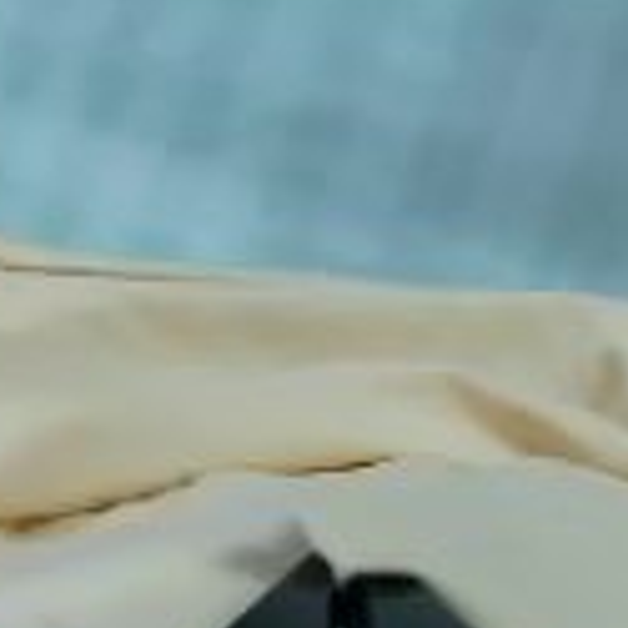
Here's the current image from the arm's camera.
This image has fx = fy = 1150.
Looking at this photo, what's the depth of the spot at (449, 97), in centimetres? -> ~52.5 cm
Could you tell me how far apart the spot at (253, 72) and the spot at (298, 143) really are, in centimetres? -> ~4.9 cm
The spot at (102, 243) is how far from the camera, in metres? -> ~0.609 m
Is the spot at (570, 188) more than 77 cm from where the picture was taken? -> no
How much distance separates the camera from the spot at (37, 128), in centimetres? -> ~64.6 cm
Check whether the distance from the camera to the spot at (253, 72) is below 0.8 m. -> yes
